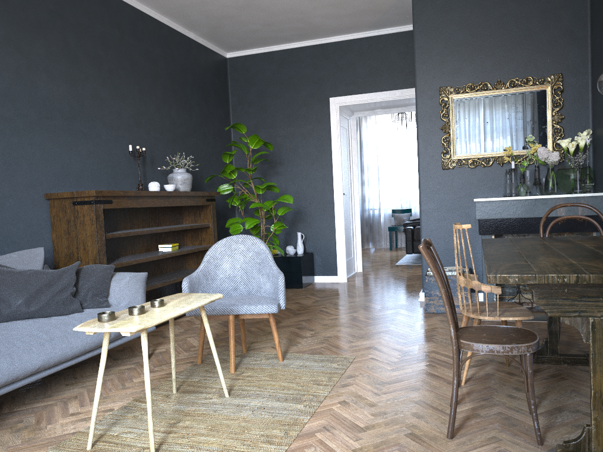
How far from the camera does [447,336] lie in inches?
147

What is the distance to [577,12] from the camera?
451cm

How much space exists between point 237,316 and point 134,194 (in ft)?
4.82

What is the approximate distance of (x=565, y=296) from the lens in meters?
1.88

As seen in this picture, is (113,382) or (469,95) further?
(469,95)

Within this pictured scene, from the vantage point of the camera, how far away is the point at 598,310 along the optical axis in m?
1.85

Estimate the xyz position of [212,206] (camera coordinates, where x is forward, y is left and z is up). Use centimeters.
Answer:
(543, 92, 29)

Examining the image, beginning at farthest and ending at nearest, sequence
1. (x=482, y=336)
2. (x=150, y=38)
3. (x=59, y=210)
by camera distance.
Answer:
(x=150, y=38) > (x=59, y=210) > (x=482, y=336)

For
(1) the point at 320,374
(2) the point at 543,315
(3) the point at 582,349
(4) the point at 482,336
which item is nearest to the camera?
(4) the point at 482,336

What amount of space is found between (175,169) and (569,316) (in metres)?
4.01

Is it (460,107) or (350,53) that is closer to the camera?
(460,107)

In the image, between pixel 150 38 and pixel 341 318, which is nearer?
pixel 341 318

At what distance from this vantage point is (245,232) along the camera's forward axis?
6901 mm

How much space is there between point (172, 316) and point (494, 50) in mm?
3943

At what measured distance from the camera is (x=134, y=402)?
274cm

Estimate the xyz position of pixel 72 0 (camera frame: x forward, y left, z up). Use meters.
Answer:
(4.19, 1.84, 1.87)

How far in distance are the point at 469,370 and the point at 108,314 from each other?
2.00 m

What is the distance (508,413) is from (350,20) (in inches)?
184

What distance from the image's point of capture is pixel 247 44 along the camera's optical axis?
6.45 m

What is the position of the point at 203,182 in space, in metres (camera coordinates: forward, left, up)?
(6.12, 1.15, 0.61)

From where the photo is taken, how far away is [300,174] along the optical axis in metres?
6.60

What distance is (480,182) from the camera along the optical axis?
4.86 metres

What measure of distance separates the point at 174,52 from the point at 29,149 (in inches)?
93.4
